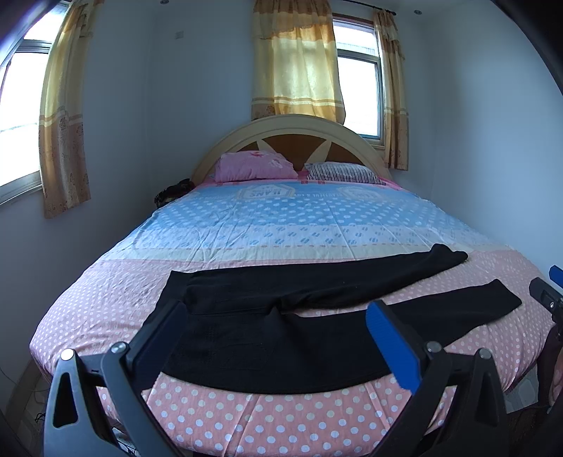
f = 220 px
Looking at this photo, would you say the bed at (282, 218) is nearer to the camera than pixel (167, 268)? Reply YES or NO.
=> NO
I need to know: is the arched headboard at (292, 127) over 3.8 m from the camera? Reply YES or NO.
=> NO
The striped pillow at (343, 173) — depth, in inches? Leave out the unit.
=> 62.2
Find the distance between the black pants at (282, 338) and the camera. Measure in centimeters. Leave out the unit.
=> 30.2
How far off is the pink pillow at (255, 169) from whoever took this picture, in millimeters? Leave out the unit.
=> 1474
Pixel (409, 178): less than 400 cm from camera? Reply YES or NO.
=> YES
